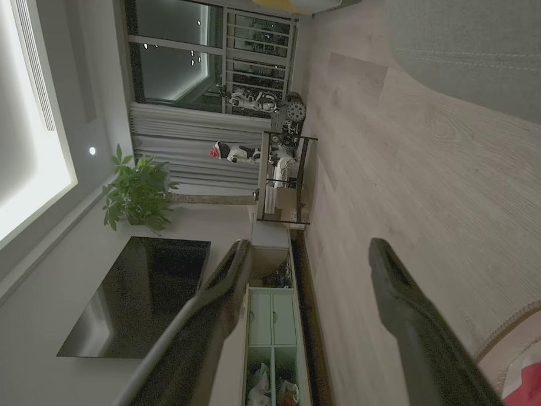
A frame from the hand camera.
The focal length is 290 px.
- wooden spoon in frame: False
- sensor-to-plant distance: 3.0 m
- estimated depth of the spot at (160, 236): 3.0 m
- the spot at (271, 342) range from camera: 1.7 m
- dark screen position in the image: (137, 295)
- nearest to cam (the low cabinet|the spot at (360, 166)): The spot at (360, 166)
